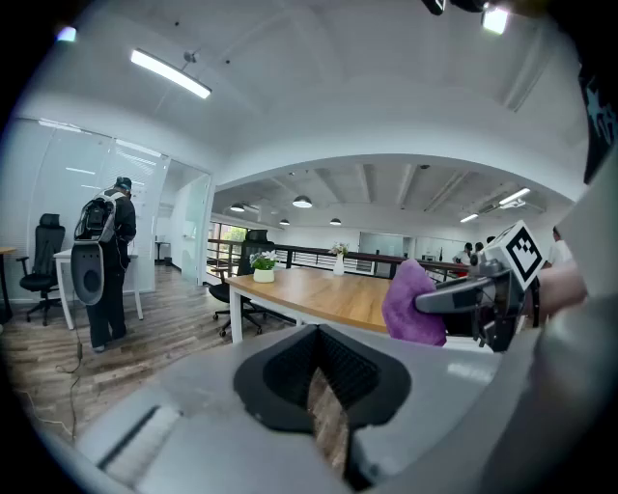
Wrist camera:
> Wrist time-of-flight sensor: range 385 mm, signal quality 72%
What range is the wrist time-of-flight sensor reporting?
The wrist time-of-flight sensor is reporting a range of 385 mm.
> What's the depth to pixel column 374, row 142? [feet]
5 ft
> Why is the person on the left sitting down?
They're actually standing.
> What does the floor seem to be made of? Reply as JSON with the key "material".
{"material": "wood or wood-look planks"}
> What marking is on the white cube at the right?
It has a black-and-white square pattern that looks like a fiducial marker.
